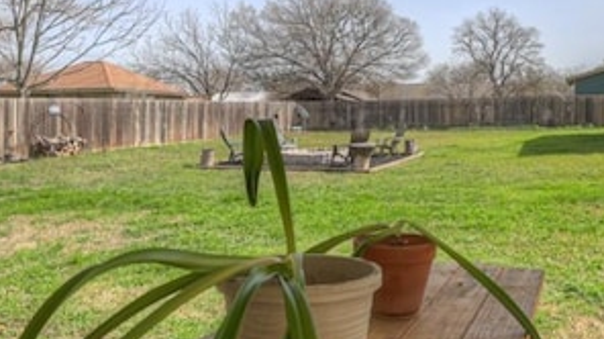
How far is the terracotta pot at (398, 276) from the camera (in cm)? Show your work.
Opposite edges: (397, 234), (397, 318)
Real size ~ 18.4 cm
Size in the image = 318 - 234 = 84 px
Focal length ~ 660 px
Depth = focal length * real size / size in the image = 660 * 18.4 / 84 = 144.6 cm
